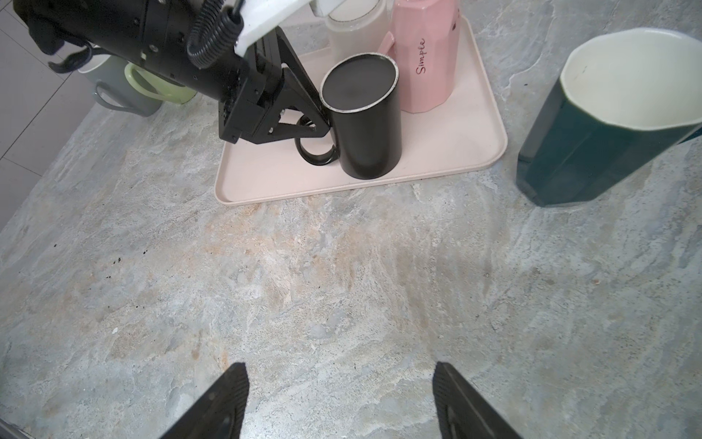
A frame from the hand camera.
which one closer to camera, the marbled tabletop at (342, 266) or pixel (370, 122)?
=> Pixel (370, 122).
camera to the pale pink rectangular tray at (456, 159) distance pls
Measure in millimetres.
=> Roughly 296 millimetres.
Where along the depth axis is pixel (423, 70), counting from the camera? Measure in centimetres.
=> Roughly 29.0 centimetres.
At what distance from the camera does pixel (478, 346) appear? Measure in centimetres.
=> Roughly 22.2 centimetres.
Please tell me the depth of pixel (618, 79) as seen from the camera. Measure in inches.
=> Roughly 7.2 inches.
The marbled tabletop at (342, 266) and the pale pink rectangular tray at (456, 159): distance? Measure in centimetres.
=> Roughly 18.2 centimetres.
